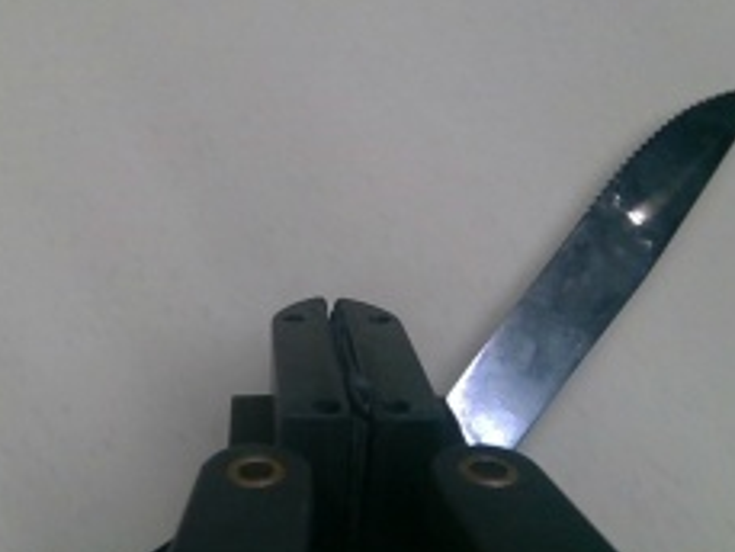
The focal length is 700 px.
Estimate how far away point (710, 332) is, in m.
0.128
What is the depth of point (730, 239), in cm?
13.7
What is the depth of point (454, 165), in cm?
13.6
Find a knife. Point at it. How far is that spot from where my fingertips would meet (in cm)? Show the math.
Where the fingertips would meet: pixel (326, 355), depth ≈ 11.2 cm
Knife: pixel (595, 271), depth ≈ 13.0 cm
Ahead = object depth - fingertip depth = 13.0 - 11.2 = 1.8 cm
Right of the fingertips ≈ 5.2 cm
Down from the fingertips ≈ -1.5 cm
Straight-line distance = √(ahead² + right² + down²) = √(1.8² + 5.2² + (-1.5)²) = 5.7 cm
